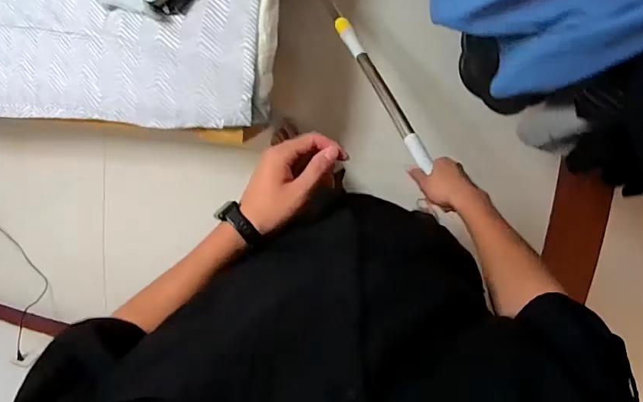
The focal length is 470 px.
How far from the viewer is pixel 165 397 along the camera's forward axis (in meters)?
0.261

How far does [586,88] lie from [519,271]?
0.274m

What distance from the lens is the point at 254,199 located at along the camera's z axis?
0.494 m

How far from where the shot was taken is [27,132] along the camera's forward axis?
1.426 meters

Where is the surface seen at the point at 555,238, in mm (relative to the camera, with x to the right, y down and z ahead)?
(812, 136, 1487)

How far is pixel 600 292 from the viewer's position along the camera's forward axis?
1609mm

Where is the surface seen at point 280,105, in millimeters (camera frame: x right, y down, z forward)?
(-153, -355, 1728)

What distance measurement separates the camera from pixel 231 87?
3.122ft

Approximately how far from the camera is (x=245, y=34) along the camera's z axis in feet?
3.049

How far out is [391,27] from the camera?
140.7 centimetres

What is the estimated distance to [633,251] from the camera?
55.44 inches

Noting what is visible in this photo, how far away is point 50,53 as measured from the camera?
0.936 m

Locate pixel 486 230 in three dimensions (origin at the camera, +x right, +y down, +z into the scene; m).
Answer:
(0.208, 0.038, 0.567)
